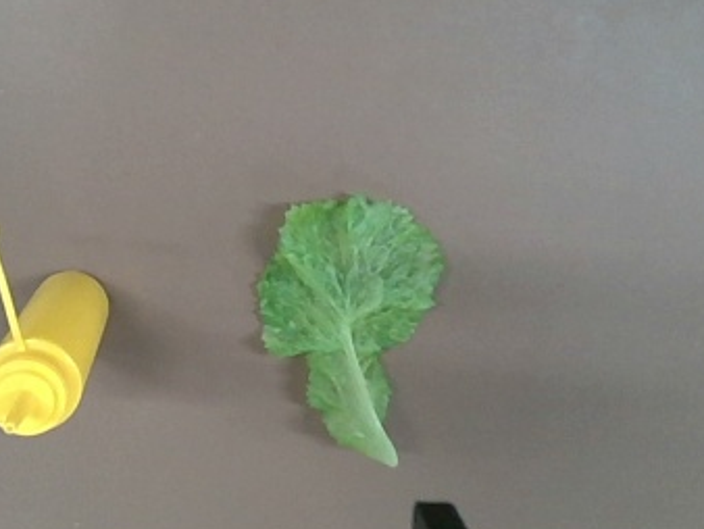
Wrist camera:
Prompt: What's the depth to point (x=503, y=486), in m? Number only.
Response: 0.587

Prompt: What's the depth to point (x=496, y=502), in m? Number only.
Response: 0.589

Prompt: What's the depth to point (x=413, y=413), in m? Number only.
Response: 0.562

Prompt: What's the depth to point (x=94, y=221), in m? Number only.
Response: 0.491

Prompt: What's the depth to point (x=675, y=205), in m? Number only.
Response: 0.562

